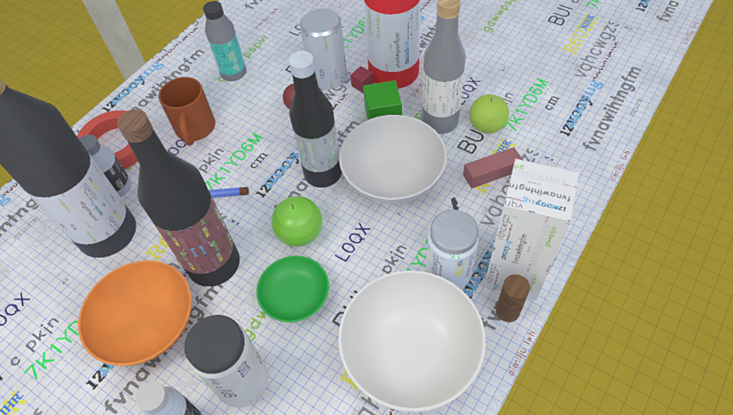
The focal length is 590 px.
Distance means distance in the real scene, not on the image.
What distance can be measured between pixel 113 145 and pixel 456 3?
594 mm

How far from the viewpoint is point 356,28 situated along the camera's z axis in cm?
110.1

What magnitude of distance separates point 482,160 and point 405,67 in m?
0.215

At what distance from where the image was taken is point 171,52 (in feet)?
3.588

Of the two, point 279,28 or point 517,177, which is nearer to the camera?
point 517,177

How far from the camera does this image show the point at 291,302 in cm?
79.9

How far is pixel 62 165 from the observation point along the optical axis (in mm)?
706

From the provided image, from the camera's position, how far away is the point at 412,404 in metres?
0.696

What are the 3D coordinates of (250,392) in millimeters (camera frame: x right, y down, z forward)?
(-136, 217, 697)

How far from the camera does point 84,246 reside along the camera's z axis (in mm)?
833

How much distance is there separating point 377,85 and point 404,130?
9.1 centimetres

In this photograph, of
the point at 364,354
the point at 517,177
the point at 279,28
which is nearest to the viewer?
the point at 517,177

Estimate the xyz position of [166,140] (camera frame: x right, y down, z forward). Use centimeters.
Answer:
(-32.9, -11.0, 97.6)

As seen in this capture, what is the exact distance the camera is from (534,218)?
63.6cm

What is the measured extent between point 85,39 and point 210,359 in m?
2.258

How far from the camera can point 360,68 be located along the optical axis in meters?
1.003

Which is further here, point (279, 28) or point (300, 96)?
point (279, 28)
